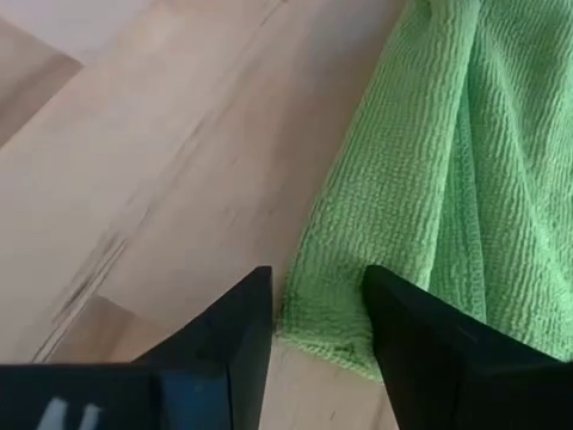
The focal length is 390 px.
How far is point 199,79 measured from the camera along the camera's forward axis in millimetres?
125

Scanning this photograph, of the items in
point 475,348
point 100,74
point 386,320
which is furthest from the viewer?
point 100,74

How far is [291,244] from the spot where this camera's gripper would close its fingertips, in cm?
1.4

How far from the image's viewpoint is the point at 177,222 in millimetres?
107

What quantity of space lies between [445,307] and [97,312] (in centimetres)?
8.0

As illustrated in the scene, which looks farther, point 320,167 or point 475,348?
point 320,167

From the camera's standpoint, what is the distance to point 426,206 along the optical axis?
0.113 m

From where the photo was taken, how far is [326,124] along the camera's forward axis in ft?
0.439

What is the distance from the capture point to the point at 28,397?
3.5 centimetres

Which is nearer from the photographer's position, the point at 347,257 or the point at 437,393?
the point at 437,393

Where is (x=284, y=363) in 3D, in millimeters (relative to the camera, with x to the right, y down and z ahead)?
(-1, 40, 102)

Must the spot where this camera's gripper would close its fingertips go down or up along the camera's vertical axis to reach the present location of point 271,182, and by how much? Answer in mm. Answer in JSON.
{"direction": "up", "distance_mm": 29}

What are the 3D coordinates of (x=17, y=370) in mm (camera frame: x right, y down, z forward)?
(-25, 14, 34)

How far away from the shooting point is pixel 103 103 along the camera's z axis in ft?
0.369

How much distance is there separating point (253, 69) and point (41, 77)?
0.212 ft

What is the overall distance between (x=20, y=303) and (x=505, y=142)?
0.154 metres

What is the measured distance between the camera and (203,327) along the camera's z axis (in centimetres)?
6.9

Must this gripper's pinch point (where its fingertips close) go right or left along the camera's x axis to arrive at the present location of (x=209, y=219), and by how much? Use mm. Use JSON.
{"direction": "left", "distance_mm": 31}

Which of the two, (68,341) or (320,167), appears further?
(320,167)

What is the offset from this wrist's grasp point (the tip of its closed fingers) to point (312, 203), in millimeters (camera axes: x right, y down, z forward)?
(-1, -22, 12)

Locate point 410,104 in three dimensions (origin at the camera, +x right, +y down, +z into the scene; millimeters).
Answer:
(40, -36, 125)

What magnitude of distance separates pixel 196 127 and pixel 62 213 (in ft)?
0.147

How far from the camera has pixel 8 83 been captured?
107 mm

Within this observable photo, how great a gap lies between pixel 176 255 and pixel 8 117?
5.9 cm

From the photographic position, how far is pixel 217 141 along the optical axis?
0.119 meters

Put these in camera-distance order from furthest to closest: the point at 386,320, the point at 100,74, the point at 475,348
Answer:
the point at 100,74
the point at 386,320
the point at 475,348

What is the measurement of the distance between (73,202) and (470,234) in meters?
0.119
